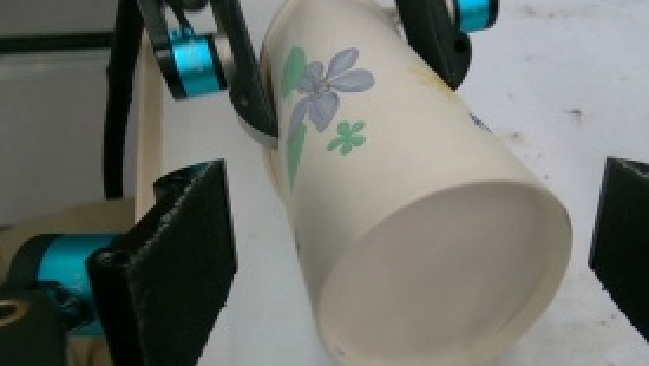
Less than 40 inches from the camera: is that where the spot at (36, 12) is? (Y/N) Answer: N
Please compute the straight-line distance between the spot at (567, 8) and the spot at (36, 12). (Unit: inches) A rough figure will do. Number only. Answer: 58
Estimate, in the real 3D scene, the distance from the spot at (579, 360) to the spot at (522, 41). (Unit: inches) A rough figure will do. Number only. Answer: 10
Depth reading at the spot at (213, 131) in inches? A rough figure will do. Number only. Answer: 13
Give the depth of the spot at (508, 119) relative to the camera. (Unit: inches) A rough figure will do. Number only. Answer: 13
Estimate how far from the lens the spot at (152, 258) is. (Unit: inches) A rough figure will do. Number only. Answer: 3
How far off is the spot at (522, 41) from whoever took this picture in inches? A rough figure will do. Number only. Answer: 15
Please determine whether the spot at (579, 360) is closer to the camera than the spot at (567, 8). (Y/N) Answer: Y
